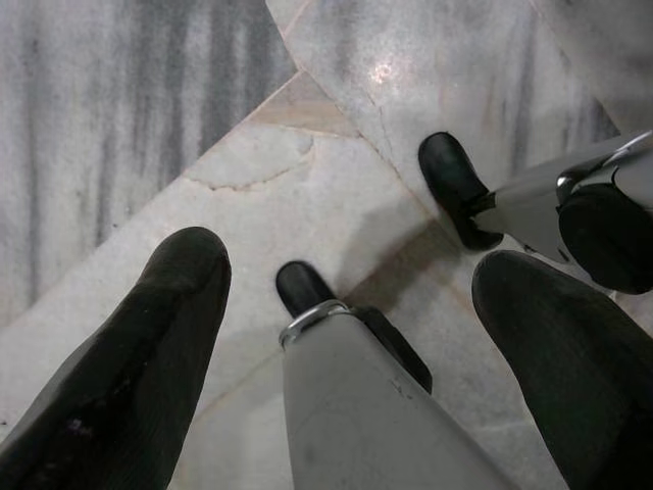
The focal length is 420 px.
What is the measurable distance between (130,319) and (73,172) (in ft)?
2.002

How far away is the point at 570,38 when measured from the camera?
61.1cm

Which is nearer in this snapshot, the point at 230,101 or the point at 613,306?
the point at 613,306

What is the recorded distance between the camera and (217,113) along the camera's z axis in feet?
1.885

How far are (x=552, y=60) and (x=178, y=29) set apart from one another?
21.36 inches

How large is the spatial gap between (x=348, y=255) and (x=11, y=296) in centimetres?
48.5

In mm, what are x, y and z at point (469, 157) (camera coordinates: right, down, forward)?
(208, -133, 619)

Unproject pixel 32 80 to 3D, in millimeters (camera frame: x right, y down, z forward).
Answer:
(-402, -223, 546)

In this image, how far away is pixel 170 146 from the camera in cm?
57.5

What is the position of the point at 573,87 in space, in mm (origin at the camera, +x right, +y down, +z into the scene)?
(368, -242, 623)

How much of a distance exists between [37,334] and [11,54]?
38.4 cm

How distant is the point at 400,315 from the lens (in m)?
0.639

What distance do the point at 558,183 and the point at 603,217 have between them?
0.068m

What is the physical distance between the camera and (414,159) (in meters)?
0.610

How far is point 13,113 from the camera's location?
0.549 m

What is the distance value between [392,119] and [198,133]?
0.911 feet

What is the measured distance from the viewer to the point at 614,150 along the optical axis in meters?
0.308

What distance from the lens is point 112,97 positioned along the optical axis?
559 mm

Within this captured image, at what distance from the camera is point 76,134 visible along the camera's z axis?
1.839 feet

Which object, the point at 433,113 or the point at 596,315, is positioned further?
the point at 433,113

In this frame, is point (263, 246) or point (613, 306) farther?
point (263, 246)
